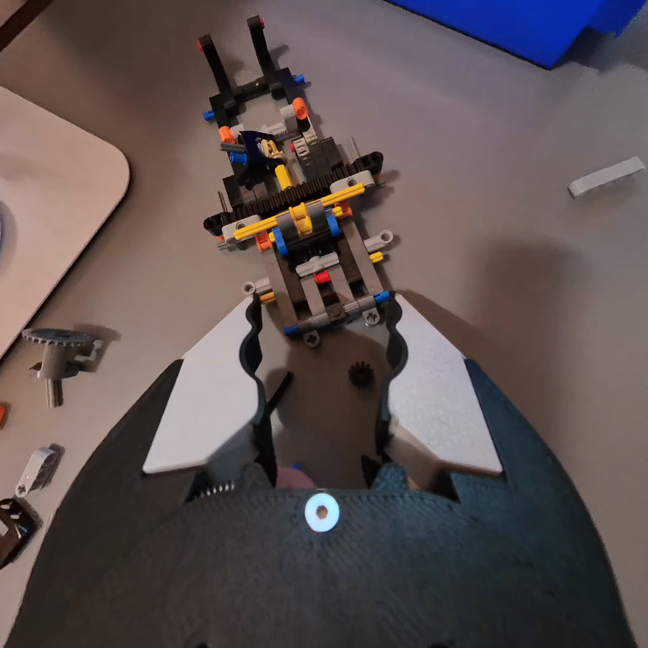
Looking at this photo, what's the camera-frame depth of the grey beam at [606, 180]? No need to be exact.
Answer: approximately 0.15 metres
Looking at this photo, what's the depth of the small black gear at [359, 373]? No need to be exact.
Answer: approximately 0.14 metres
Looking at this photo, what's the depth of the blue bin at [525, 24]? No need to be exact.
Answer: approximately 0.16 metres
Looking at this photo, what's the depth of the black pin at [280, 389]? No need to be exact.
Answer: approximately 0.15 metres
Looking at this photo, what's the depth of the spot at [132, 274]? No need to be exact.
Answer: approximately 0.17 metres
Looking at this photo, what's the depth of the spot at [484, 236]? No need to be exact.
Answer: approximately 0.16 metres
